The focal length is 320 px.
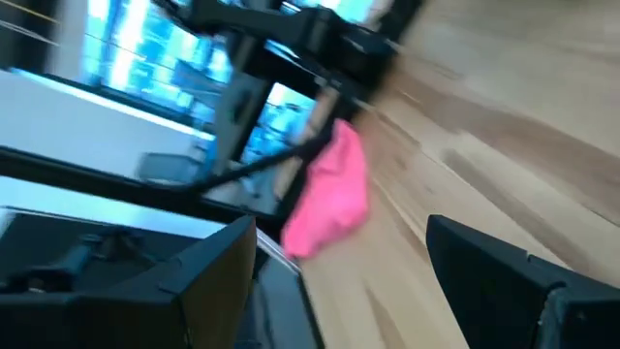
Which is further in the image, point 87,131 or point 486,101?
point 87,131

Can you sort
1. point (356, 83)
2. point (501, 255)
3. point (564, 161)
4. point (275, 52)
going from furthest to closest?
point (275, 52)
point (356, 83)
point (564, 161)
point (501, 255)

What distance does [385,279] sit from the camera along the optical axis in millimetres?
408

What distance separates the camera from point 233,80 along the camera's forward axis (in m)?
1.128

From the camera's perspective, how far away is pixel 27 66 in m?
2.898

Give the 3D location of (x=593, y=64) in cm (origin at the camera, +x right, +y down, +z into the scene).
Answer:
(24.6, -9.8, 27.6)

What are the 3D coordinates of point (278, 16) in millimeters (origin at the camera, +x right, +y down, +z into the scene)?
(-60, -255, 504)

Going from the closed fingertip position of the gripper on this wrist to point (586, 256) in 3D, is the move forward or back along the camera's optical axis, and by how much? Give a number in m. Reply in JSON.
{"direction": "forward", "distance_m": 0.133}

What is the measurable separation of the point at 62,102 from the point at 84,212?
1.293 m

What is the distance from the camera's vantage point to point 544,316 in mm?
59

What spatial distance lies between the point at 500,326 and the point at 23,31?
13.140ft

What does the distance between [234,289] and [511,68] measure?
378mm

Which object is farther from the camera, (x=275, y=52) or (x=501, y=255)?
(x=275, y=52)

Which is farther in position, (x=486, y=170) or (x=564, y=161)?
(x=486, y=170)

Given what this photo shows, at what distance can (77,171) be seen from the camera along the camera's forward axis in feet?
1.594

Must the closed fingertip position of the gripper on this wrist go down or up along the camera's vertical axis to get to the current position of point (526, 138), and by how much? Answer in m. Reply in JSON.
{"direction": "up", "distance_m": 0.055}

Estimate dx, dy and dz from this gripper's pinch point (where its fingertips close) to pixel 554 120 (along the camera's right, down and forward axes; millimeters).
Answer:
(212, -69, 181)

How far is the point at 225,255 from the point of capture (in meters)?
0.077

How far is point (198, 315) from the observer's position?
6.4 cm

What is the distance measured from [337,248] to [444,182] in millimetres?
211

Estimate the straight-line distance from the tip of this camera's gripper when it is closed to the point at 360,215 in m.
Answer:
0.378

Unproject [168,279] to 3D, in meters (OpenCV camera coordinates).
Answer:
(-0.030, 0.021, 0.062)

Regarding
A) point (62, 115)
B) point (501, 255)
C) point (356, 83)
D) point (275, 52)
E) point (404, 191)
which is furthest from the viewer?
point (62, 115)

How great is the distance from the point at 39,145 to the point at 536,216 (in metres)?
3.621

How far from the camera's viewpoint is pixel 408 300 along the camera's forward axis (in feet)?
1.209

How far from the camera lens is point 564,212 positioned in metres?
0.263

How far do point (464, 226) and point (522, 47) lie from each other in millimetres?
338
